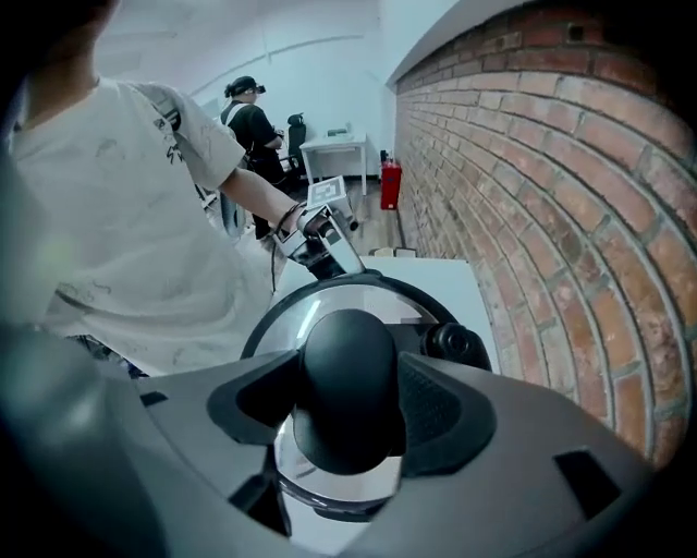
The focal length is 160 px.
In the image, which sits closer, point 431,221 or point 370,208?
point 431,221

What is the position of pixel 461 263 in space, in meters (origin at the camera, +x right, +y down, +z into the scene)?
(0.353, -0.036, 0.462)

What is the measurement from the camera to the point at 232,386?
5.5 centimetres

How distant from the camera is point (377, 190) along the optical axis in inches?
88.98

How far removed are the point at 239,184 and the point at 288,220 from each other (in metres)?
0.150

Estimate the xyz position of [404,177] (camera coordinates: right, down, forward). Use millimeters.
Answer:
(526, -931, 1397)

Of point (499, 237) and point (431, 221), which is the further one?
point (431, 221)

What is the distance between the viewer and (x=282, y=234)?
295 millimetres

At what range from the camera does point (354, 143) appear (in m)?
1.656

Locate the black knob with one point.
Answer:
[349,381]

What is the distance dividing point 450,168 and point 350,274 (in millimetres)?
682

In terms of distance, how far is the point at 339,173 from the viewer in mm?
2434

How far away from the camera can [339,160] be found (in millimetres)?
2257

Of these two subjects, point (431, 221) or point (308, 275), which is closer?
point (308, 275)

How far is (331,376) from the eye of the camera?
3.55 inches

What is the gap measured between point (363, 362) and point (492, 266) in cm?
44.8

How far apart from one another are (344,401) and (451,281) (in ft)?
1.488

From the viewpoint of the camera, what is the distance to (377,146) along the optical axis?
6.686ft
